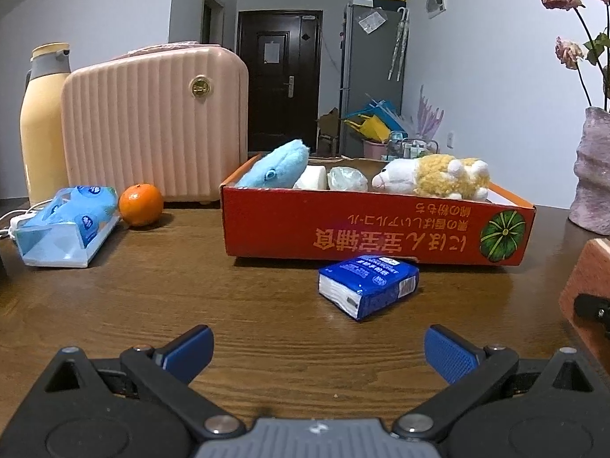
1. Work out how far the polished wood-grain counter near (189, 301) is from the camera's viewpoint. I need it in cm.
The camera is 26.8 centimetres from the polished wood-grain counter near (189, 301).
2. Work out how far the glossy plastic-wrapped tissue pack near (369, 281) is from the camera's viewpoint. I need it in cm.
The camera is 26.1 centimetres from the glossy plastic-wrapped tissue pack near (369, 281).
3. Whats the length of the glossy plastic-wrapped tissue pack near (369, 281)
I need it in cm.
My estimate is 8.6 centimetres.
